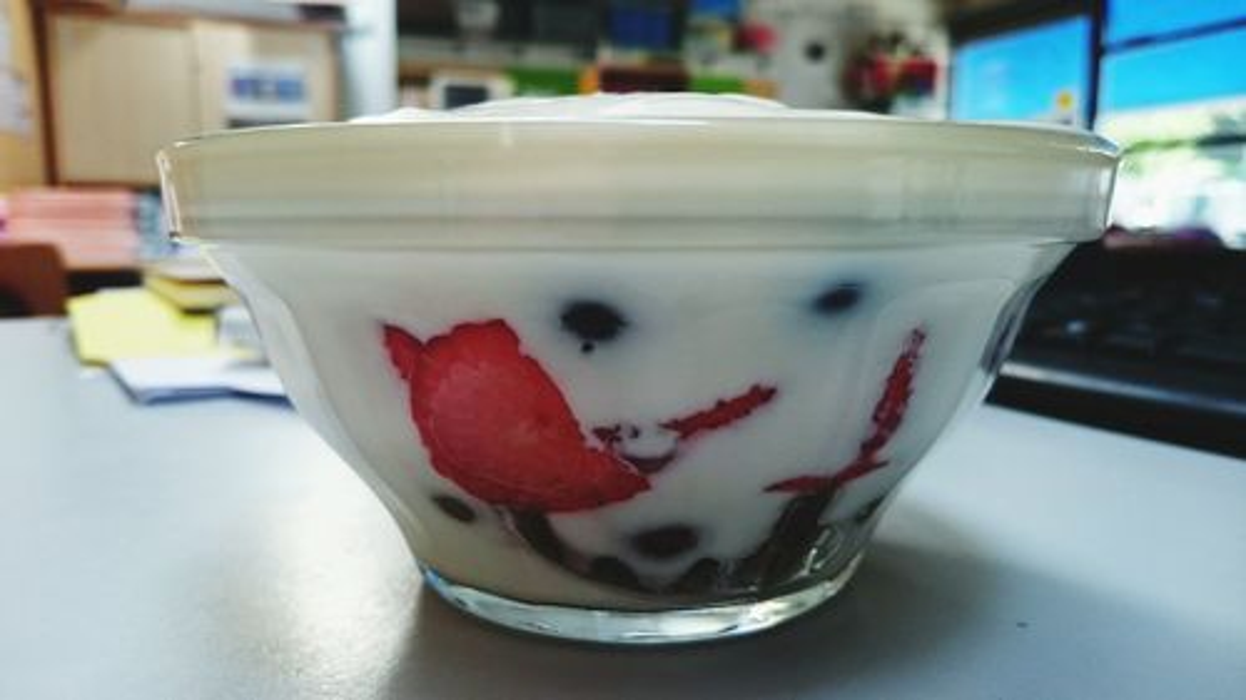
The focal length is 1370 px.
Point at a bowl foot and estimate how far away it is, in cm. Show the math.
Pixel: (641, 619)
Edges: (452, 604), (846, 584)
Size in pixels = √((846 − 452)² + (604 − 584)²) = 395 px
Actual size ≈ 5.0 cm
Depth = focal length × actual size / size in pixels = 1370 × 5.0 / 395 = 17.3 cm
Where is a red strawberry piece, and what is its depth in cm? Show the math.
Pixel: (504, 422)
Edges: (387, 327), (604, 504)
Size in pixels = √((604 − 387)² + (504 − 327)²) = 280 px
Actual size ≈ 3.4 cm
Depth = focal length × actual size / size in pixels = 1370 × 3.4 / 280 = 16.6 cm
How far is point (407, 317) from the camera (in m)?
0.165
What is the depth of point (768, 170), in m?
0.153
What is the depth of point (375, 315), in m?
0.167
